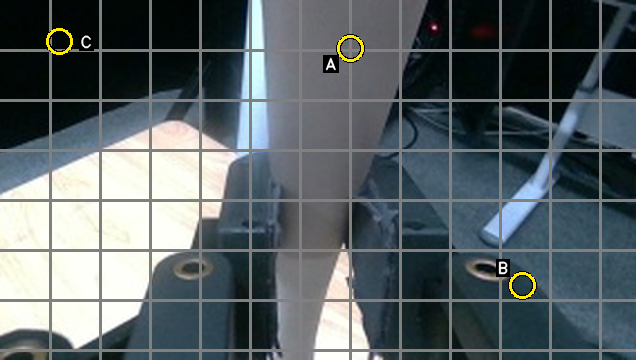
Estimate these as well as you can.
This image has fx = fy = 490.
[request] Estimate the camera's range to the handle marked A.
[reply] ~7cm
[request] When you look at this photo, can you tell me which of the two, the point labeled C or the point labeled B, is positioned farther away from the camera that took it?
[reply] The point labeled C
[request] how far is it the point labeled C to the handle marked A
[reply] ~145cm
